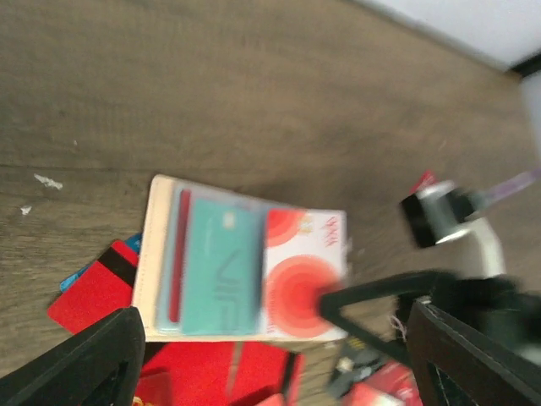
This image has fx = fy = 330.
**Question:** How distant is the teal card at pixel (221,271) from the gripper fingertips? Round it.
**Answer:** 13 cm.

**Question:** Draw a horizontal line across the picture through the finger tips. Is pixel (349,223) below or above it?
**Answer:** Pixel (349,223) appears above the finger tips in the picture.

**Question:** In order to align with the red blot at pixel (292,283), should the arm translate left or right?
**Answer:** Hmm, right.

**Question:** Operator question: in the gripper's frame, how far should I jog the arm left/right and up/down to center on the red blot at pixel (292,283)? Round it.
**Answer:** The sideways and vertical offset from the gripper's axis to the red blot at pixel (292,283) is 1 cm to the right and 7 cm down.

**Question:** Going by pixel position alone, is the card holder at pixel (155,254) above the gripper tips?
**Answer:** Yes.

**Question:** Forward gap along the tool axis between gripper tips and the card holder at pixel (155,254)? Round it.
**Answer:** Something like 11 cm.

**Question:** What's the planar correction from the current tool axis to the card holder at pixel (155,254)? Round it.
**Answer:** You'd move 8 cm to the left and 4 cm down.

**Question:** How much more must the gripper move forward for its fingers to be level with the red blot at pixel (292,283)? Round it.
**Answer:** Approx. 11 cm.

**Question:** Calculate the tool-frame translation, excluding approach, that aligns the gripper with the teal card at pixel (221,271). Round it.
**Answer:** In the gripper's frame, pointing the fingers straight at the teal card at pixel (221,271) calls for a shift of 4 cm to the left and 6 cm down.

